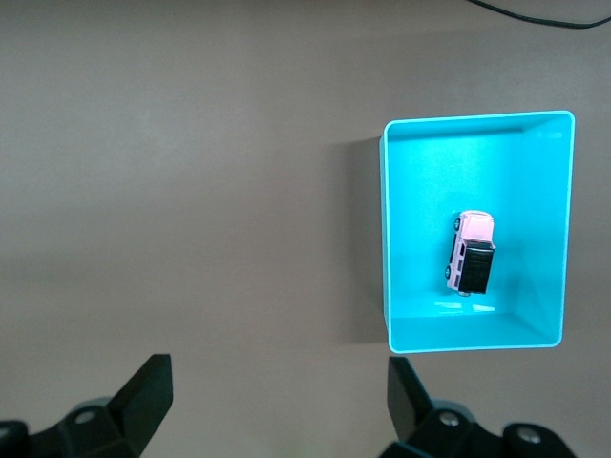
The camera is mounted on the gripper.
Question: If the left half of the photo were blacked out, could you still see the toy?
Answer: yes

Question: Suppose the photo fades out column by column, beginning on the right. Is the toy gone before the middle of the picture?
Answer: yes

